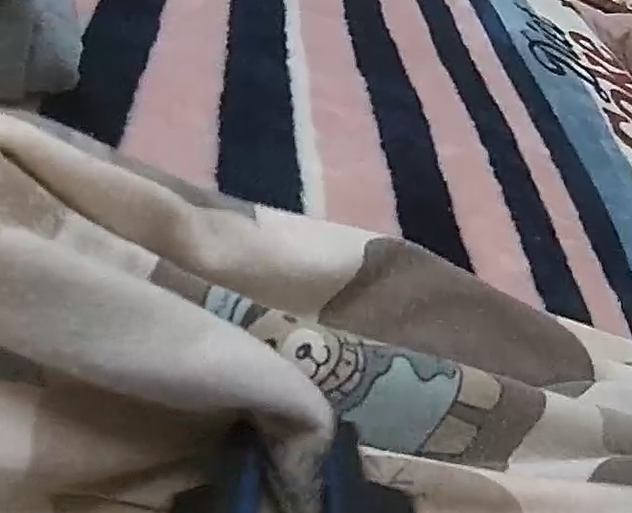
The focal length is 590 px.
How far is the point at [496, 18] from where the picture was taken, in millimeters? Just the number.
482
Camera distance of the point at [23, 83], in millimeters? Just the number.
179
Identify the one closer to the camera: the point at [316, 128] or the point at [462, 302].
point at [462, 302]
Can you see whether the point at [433, 342] or the point at [525, 284] is farther from the camera?
point at [525, 284]
